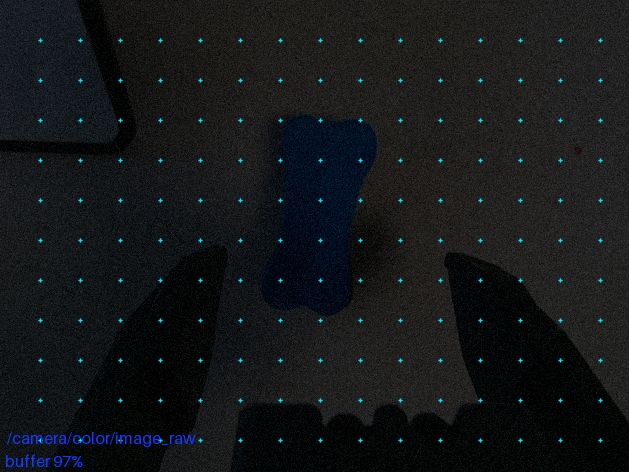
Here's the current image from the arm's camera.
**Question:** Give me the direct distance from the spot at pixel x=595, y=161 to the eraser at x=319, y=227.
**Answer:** 4.4 inches

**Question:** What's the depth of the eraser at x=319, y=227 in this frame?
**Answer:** 5.3 inches

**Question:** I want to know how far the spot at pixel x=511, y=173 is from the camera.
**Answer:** 5.9 inches

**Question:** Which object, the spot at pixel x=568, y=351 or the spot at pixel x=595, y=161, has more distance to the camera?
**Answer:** The spot at pixel x=595, y=161

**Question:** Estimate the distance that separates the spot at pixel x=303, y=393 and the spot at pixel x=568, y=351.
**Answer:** 4.0 inches

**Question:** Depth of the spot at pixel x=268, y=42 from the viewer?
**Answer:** 5.8 inches

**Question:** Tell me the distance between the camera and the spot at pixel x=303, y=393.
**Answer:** 6.0 inches

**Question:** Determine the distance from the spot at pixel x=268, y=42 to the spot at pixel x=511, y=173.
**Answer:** 4.2 inches

